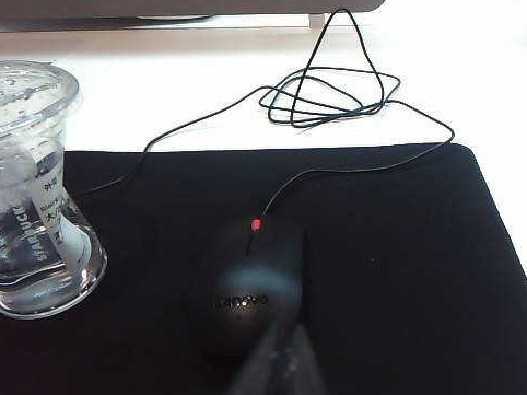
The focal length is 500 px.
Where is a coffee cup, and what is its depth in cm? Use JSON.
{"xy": [28, 193], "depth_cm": 23.7}
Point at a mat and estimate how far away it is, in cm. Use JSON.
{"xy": [417, 265], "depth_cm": 30.2}
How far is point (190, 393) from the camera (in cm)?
23.7
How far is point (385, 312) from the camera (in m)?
0.273
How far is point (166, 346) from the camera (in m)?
0.259
